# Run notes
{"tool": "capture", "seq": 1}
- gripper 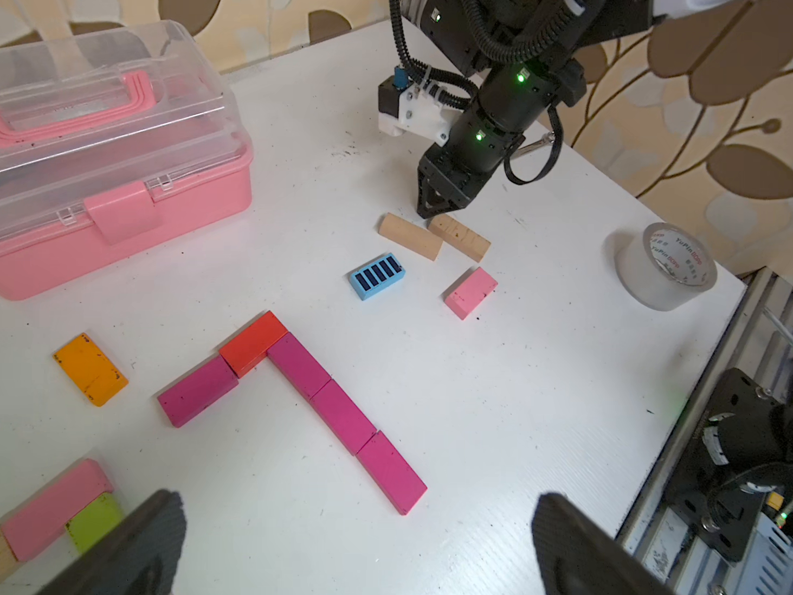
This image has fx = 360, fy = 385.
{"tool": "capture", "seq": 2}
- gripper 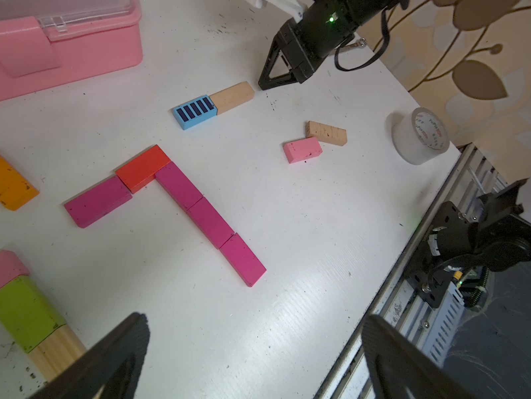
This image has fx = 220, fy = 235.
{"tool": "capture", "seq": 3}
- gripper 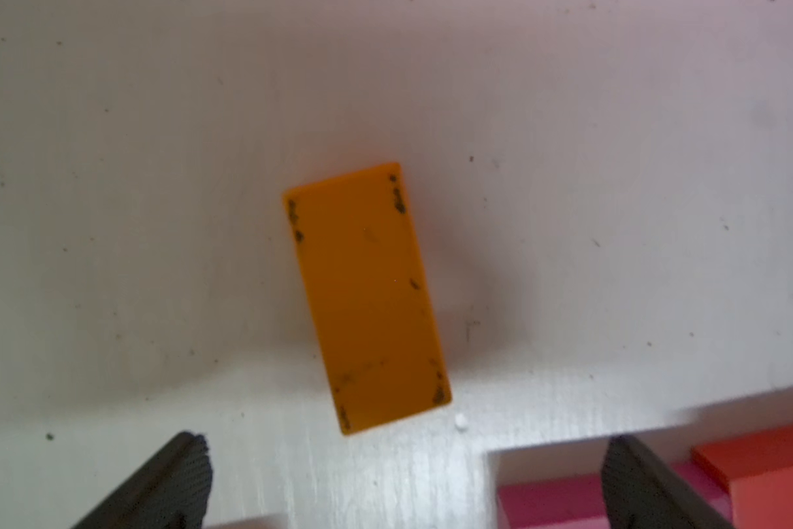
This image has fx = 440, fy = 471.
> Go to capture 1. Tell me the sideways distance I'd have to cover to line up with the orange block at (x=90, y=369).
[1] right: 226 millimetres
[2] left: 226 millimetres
[2]
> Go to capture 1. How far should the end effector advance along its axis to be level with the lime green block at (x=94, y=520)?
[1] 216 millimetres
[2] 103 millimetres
[2]
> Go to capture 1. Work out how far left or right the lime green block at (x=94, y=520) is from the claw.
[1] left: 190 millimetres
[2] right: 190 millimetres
[1]
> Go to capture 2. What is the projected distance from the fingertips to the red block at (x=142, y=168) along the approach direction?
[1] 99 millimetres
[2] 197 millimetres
[2]
